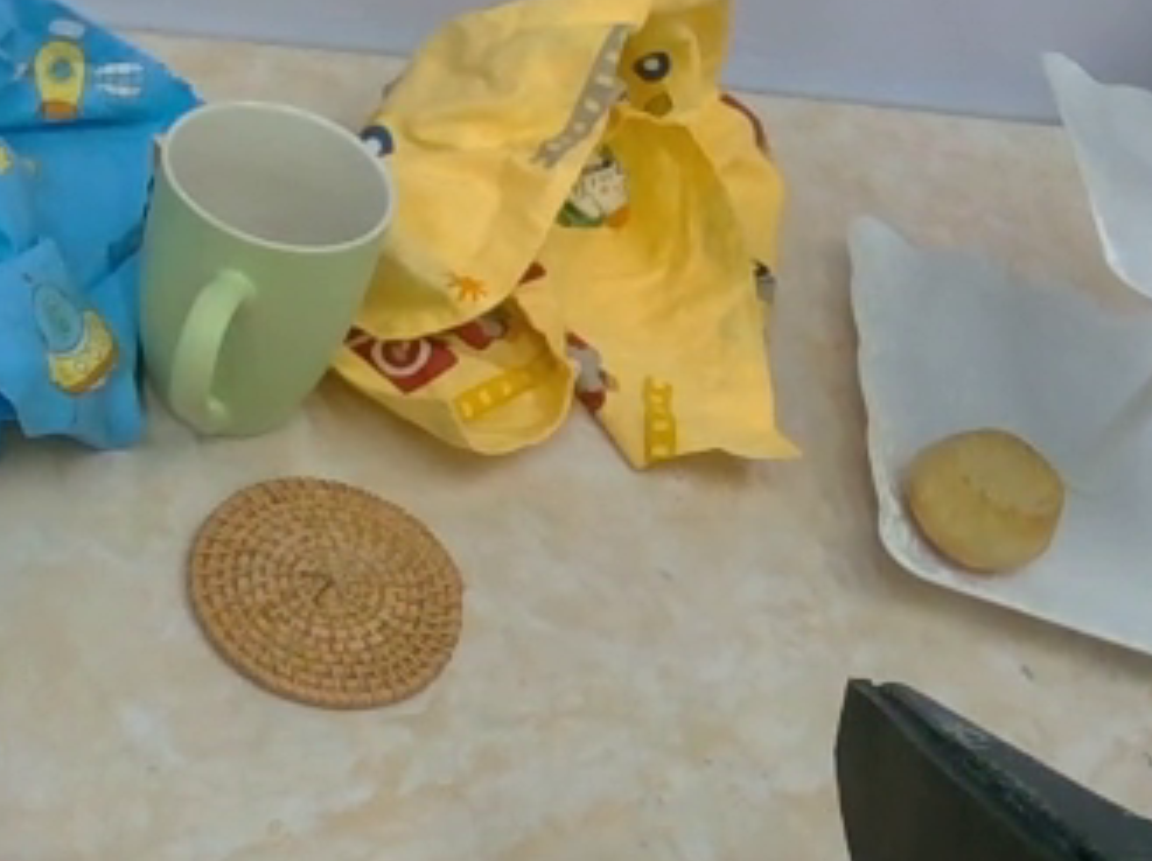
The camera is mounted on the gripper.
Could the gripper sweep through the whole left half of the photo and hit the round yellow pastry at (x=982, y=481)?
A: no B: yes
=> A
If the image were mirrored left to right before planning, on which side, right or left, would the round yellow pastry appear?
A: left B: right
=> A
